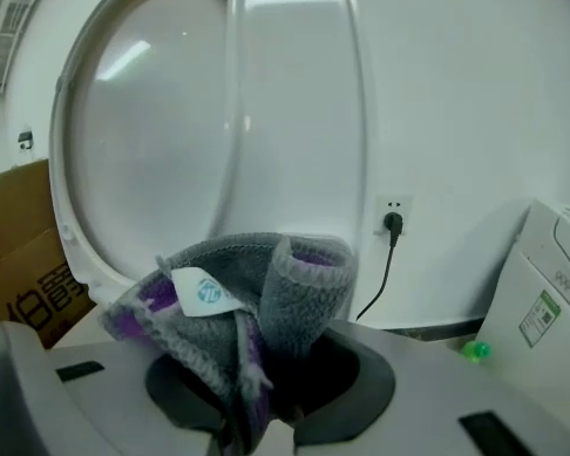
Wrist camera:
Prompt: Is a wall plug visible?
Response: yes

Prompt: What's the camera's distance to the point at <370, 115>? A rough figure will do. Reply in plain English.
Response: Looking through the camera, the point at <370, 115> is about 26 centimetres away.

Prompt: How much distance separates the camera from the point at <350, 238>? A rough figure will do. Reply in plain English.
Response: From where the picture was taken, the point at <350, 238> is about 34 centimetres away.

